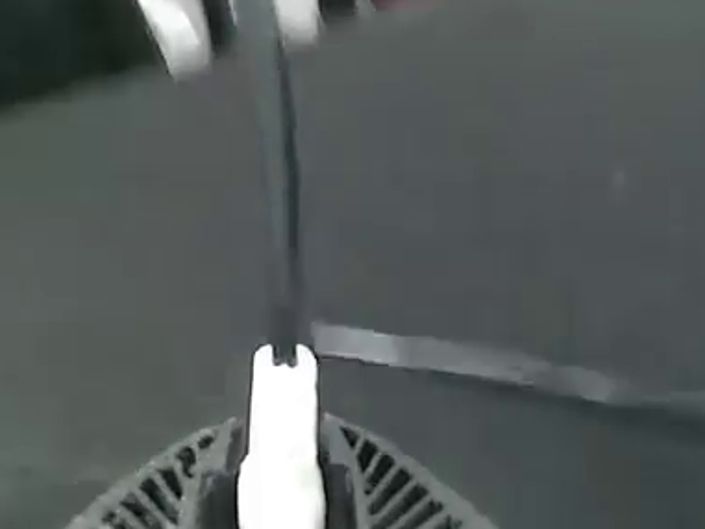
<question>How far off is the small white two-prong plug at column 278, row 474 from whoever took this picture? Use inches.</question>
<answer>Approx. 4.6 in.</answer>
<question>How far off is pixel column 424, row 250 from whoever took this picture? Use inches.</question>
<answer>Approx. 11.1 in.</answer>
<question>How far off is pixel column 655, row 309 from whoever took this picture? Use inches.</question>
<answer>Approx. 9.7 in.</answer>
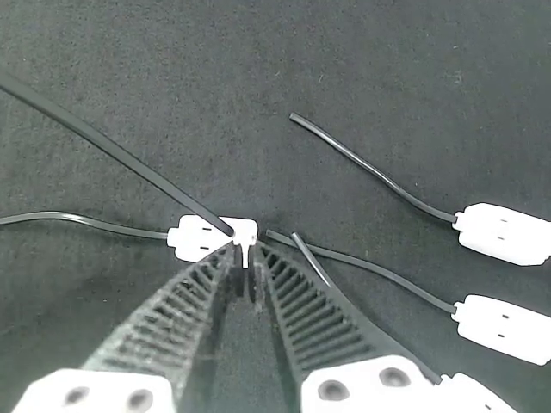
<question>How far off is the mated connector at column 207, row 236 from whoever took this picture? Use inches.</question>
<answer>Approx. 9.5 in.</answer>
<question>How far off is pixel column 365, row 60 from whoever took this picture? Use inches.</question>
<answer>Approx. 11.3 in.</answer>
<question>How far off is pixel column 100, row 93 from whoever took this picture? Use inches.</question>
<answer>Approx. 11.0 in.</answer>
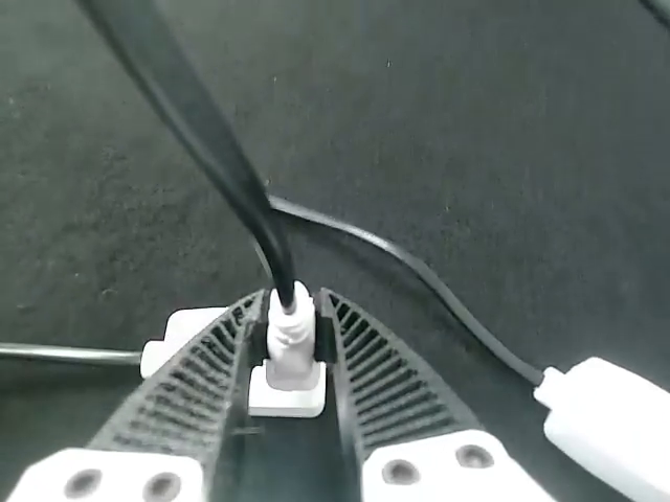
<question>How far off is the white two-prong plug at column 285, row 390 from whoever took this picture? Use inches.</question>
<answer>Approx. 5.1 in.</answer>
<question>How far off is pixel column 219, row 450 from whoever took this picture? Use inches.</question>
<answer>Approx. 3.1 in.</answer>
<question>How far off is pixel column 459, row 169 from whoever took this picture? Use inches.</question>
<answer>Approx. 8.3 in.</answer>
